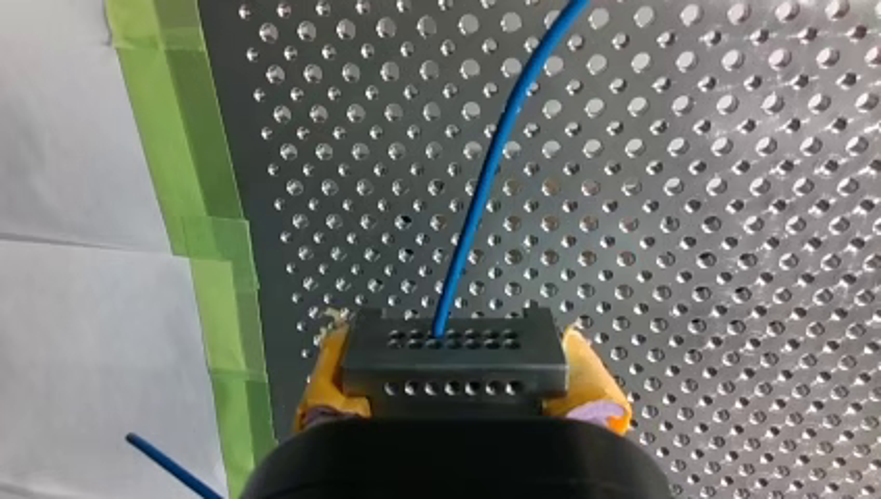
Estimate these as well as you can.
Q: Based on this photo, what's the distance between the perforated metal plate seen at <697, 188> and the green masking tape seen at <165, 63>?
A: 11.0 inches
